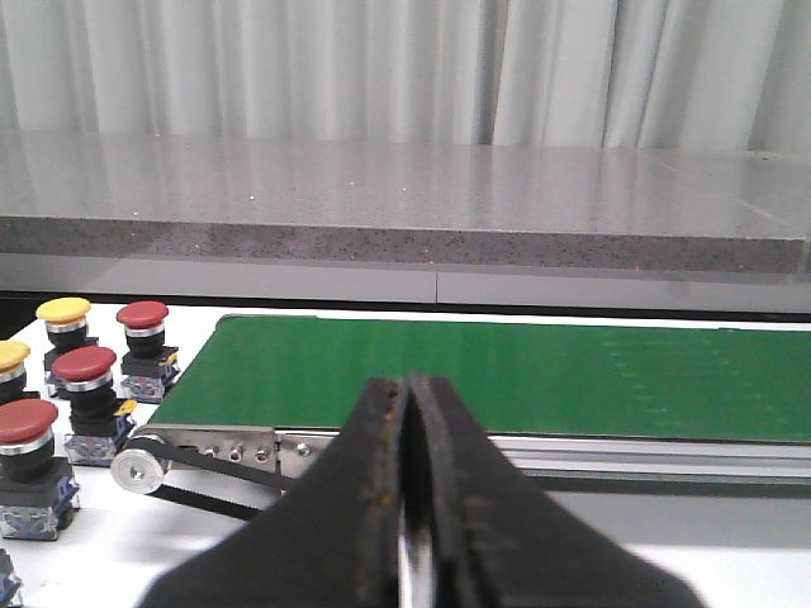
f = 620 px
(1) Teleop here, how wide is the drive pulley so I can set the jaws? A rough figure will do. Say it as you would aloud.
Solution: three centimetres
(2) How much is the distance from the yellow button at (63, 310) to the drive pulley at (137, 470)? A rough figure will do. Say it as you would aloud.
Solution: twenty-one centimetres
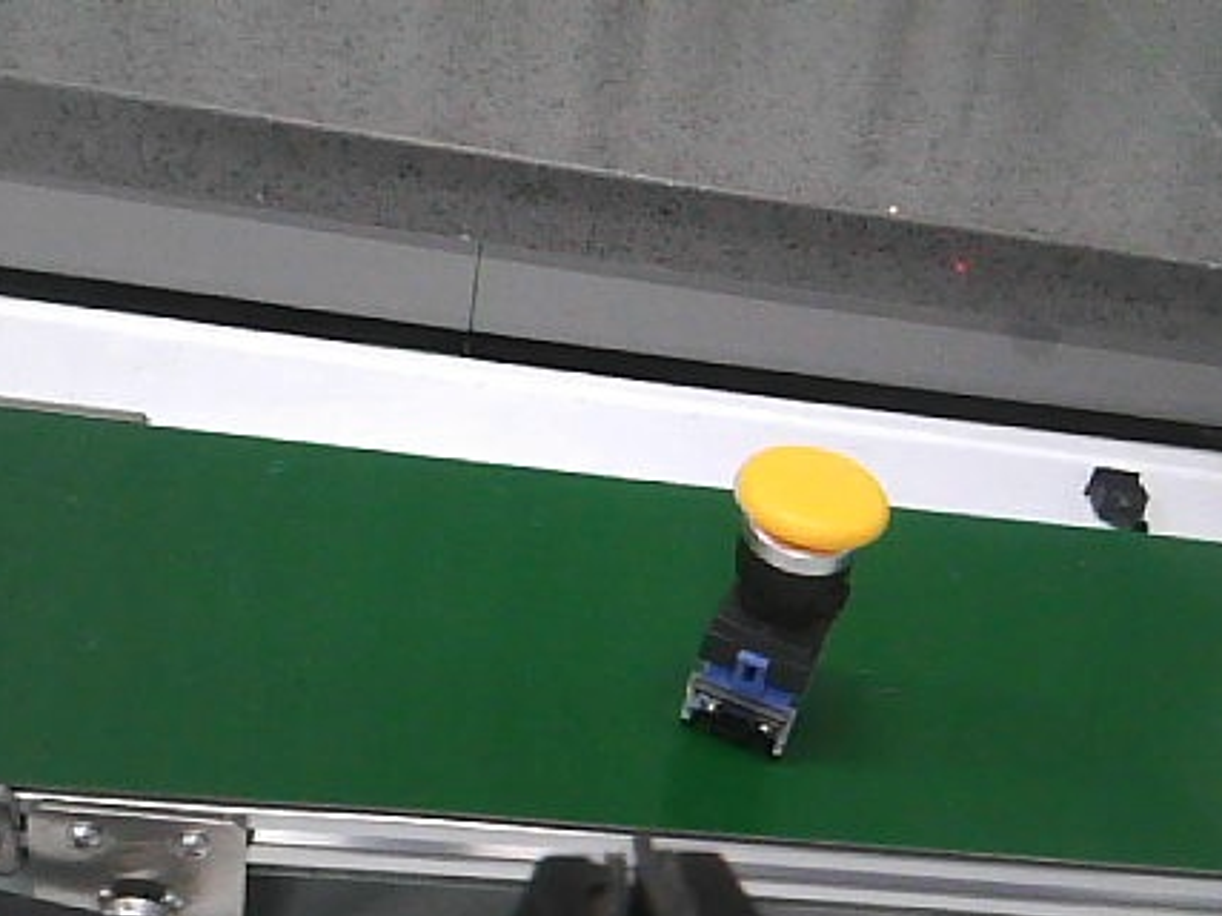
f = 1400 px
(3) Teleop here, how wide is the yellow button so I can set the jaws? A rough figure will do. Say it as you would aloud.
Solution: four centimetres
